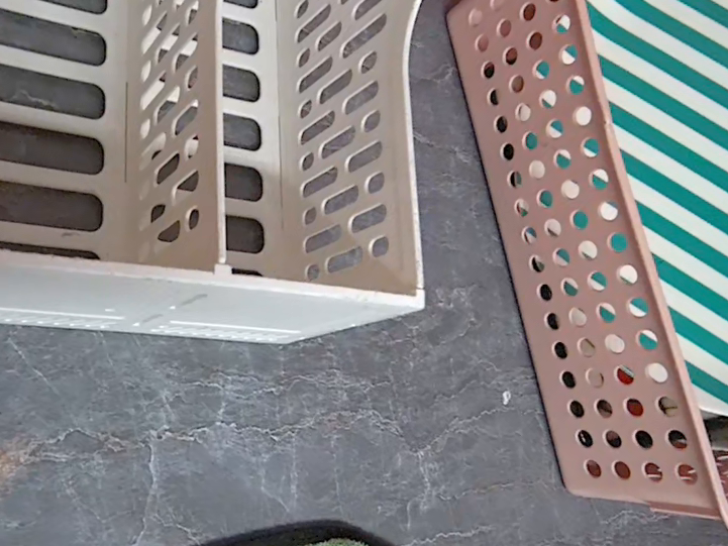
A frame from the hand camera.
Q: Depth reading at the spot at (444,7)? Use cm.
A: 43.7 cm
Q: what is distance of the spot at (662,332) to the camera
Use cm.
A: 36.6 cm
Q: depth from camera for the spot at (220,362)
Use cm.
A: 30.1 cm
